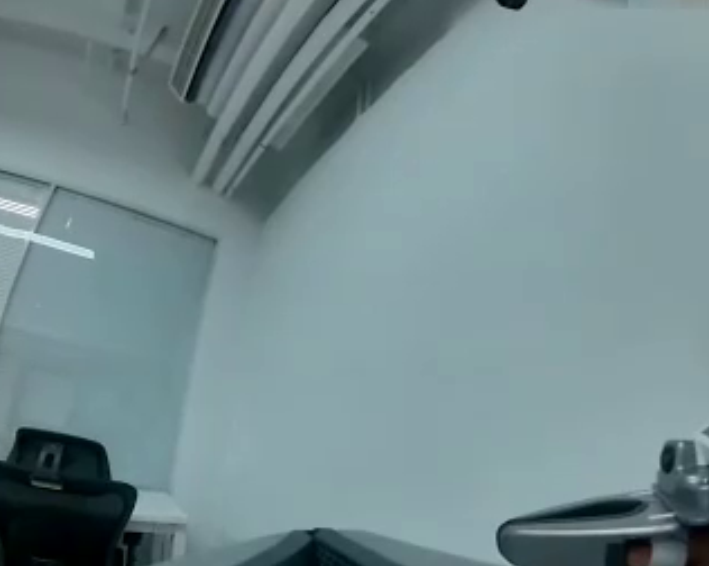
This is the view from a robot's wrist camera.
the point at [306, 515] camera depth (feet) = 3.1
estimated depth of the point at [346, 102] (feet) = 6.8
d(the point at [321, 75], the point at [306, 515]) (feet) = 6.2
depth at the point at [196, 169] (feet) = 6.9
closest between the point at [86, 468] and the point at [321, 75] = point at [86, 468]
